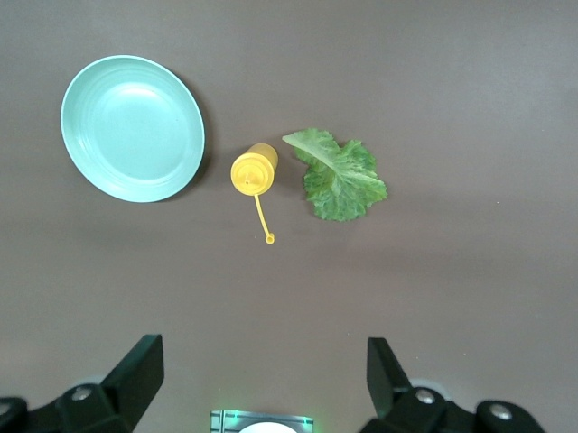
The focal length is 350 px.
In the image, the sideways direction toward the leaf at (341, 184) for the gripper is right.
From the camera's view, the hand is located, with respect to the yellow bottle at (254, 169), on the right.
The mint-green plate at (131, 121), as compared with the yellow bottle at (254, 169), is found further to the left in the image.
